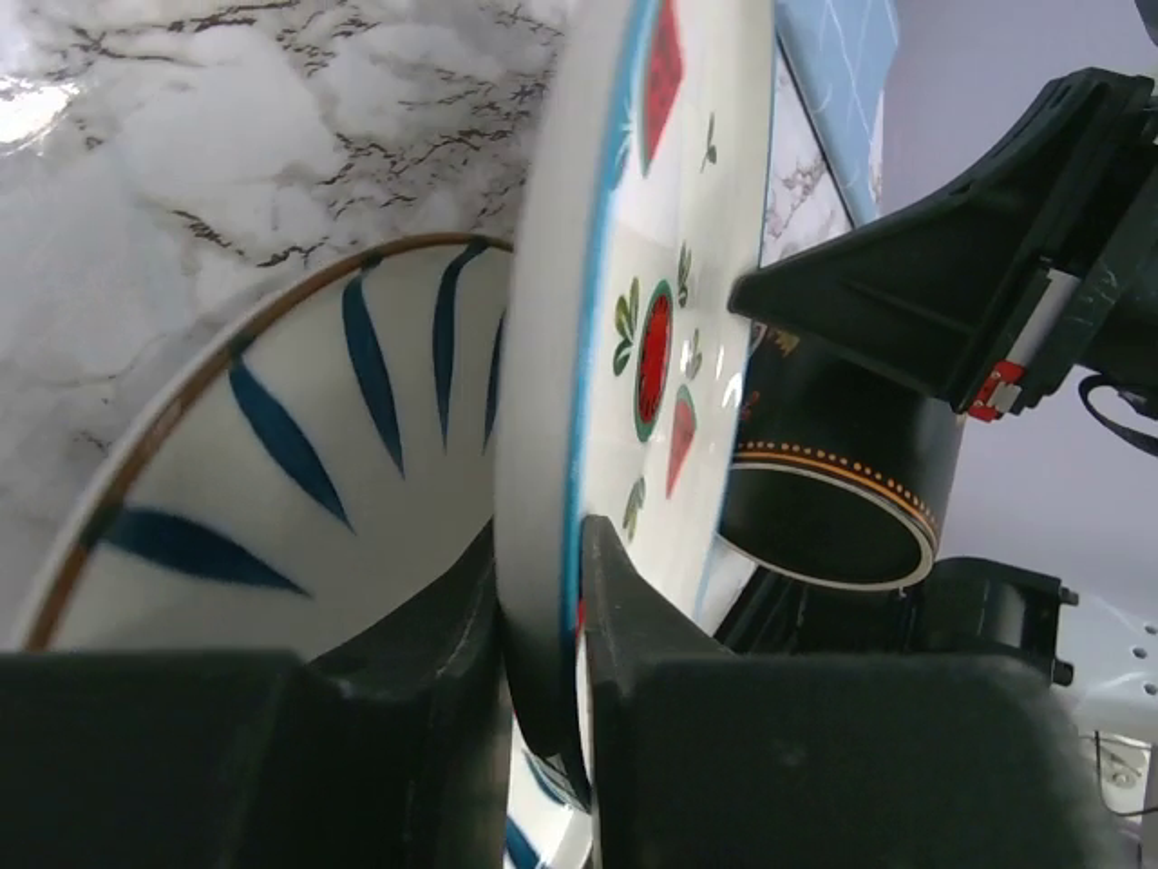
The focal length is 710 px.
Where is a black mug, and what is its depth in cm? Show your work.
Position in the image: (845, 453)
Endpoints: (736, 443), (948, 490)
Apparent size = √((948 - 736)² + (490 - 443)²) = 217 px
Real size ≈ 8.3 cm
Distance = focal length · real size / apparent size = 710 · 8.3 / 217 = 27.2 cm
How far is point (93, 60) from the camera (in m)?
0.109
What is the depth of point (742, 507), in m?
0.320
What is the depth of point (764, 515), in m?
0.317
